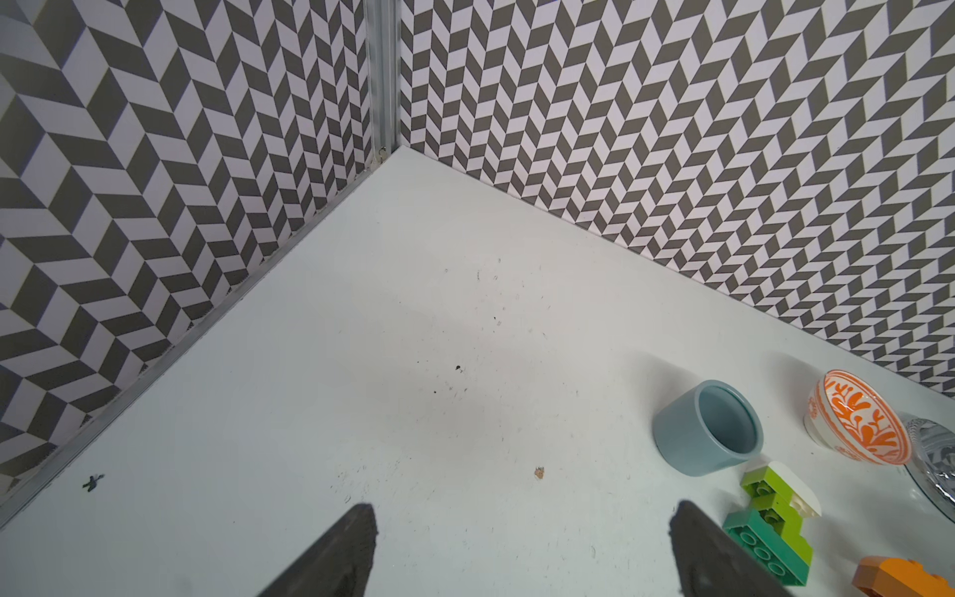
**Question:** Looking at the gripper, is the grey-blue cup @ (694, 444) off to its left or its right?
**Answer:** right

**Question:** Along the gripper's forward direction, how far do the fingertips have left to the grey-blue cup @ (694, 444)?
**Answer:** 177mm

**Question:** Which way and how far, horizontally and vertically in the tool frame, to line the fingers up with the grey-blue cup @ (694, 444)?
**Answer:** 182mm to the right and 158mm down

